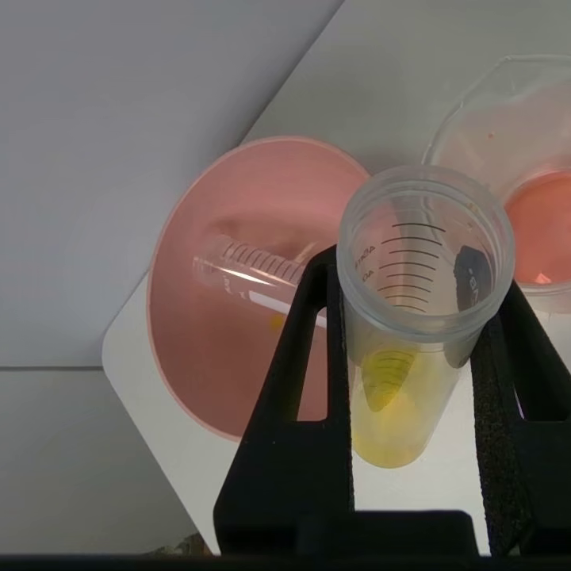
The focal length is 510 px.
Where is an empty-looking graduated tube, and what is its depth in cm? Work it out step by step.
Position in the image: (239, 268)
Edges: (237, 296), (255, 248)
Apparent span = sqrt((255 - 237)**2 + (296 - 248)**2) = 51 px
Physical span ~ 2.8 cm
Depth = focal length * physical span / apparent span = 510 * 2.8 / 51 = 28.0 cm
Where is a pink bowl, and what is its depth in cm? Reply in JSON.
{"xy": [266, 199], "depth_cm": 29.6}
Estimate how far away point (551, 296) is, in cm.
25.4
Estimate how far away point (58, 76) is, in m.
0.257
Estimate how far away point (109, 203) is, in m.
0.326
